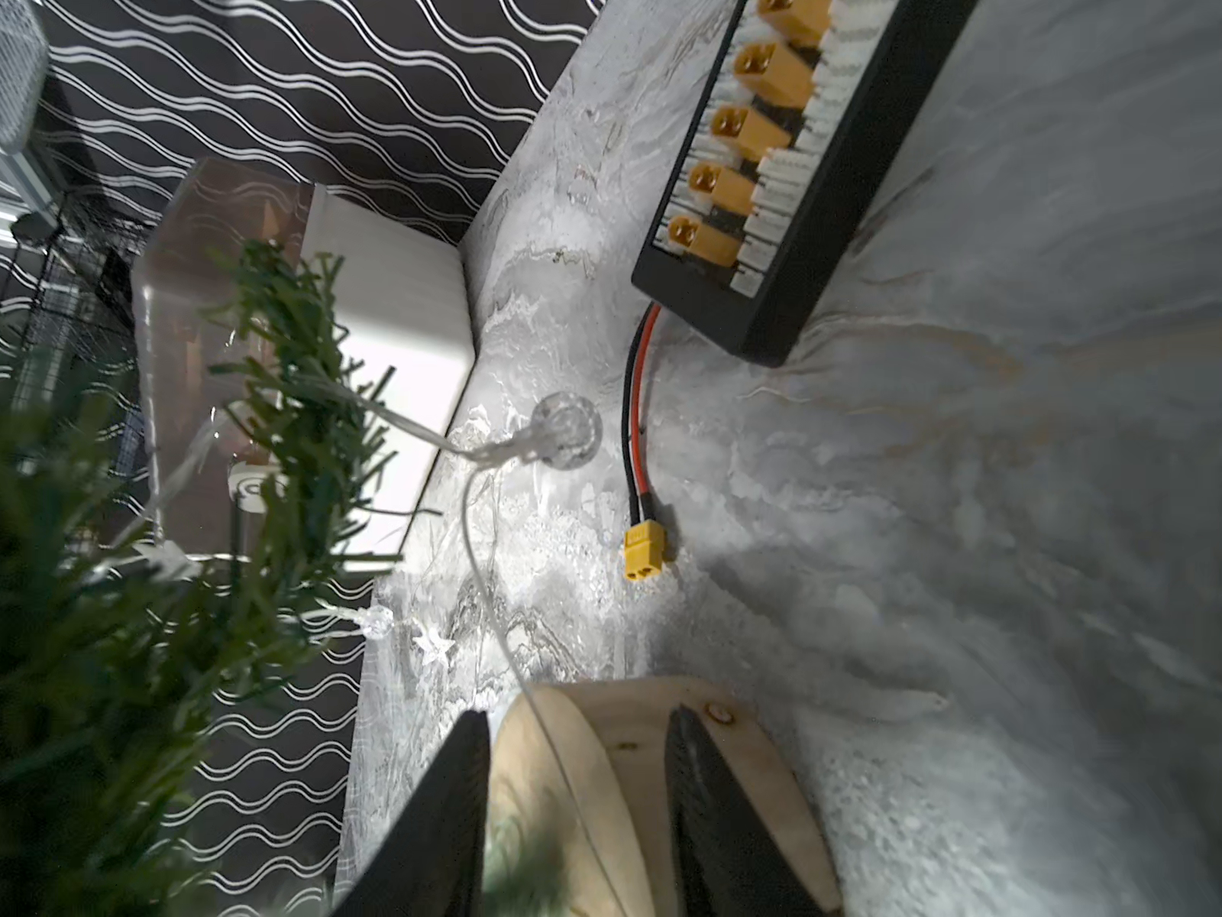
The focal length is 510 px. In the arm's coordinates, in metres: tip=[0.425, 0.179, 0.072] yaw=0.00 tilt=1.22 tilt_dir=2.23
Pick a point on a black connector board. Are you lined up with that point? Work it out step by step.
Black connector board: pixel (738, 259)
Going straight down, the gripper lands at: (806, 725)
Gap right in the image ≈ 0.014 m, ignoring height (the point only appears left of the landing spot because of the viewpoint)
Gap up in the image ≈ 0.112 m
Image right, in the arm's axes = (cos(yaw), sin(yaw)) = (cos(0.00), sin(0.00)) = (1.000, 0.000)
Image up, in the arm's axes = (-sin(yaw), cos(yaw)) = (0.000, 1.000)
Move = gap right × image right + gap up × image up = 0.014 × (1.000, 0.000) + 0.112 × (0.000, 1.000) = (0.014, 0.112) m
Target = tip + move = (0.425, 0.179) + (0.014, 0.112) = (0.439, 0.291) m
Distance to move = √(0.014² + 0.112²) = 0.113 m
Lined up (within 0.02 m)? 0.113 ≥ 0.02, so no
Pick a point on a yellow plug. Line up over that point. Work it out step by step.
Yellow plug: pixel (645, 539)
Going straight down, the gripper lands at: (806, 725)
Gap right in the image ≈ -0.047 m
Gap up in the image ≈ 0.050 m
Image right, in the arm's axes = (cos(yaw), sin(yaw)) = (cos(0.00), sin(0.00)) = (1.000, 0.000)
Image up, in the arm's axes = (-sin(yaw), cos(yaw)) = (0.000, 1.000)
Move = gap right × image right + gap up × image up = -0.047 × (1.000, 0.000) + 0.050 × (0.000, 1.000) = (-0.047, 0.050) m
Target = tip + move = (0.425, 0.179) + (-0.047, 0.050) = (0.378, 0.229) m
Distance to move = √((-0.047)² + 0.050²) = 0.069 m
Lined up before the move (within 0.02 m)? 0.069 ≥ 0.02, so no
